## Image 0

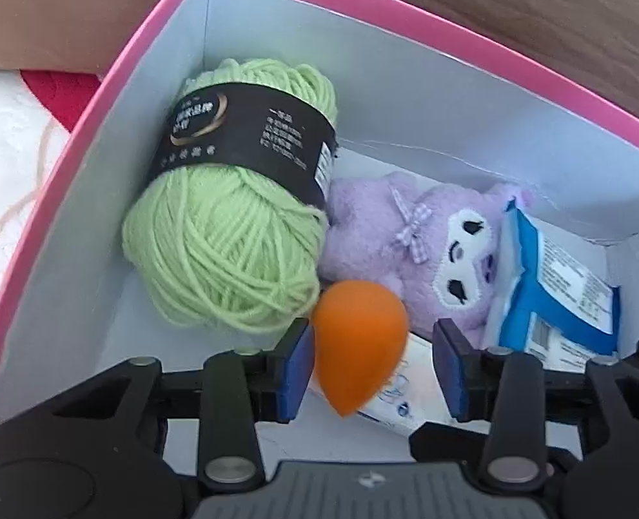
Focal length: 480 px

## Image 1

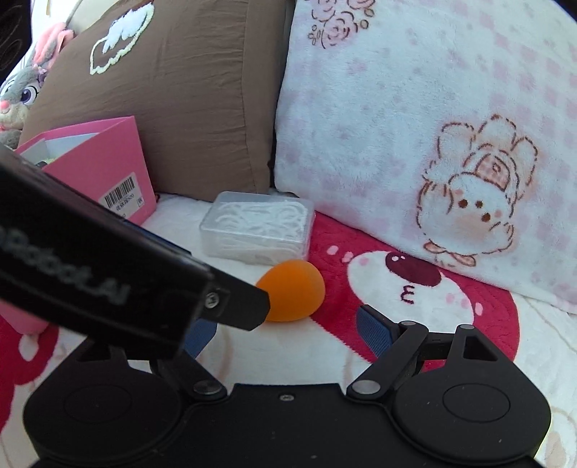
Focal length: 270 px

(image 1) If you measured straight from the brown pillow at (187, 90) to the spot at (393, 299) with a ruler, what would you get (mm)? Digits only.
260
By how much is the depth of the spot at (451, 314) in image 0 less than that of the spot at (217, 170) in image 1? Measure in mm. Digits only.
46
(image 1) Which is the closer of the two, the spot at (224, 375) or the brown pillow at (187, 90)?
spot at (224, 375)
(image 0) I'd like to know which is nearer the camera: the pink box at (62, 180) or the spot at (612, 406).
spot at (612, 406)
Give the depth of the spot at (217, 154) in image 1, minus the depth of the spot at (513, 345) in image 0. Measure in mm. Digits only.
58
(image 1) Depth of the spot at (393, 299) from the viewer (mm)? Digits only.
188
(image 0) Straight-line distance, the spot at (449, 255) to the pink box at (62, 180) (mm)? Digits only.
162
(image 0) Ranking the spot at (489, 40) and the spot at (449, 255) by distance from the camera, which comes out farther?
spot at (449, 255)
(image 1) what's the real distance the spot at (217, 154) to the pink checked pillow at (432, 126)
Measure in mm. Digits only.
197
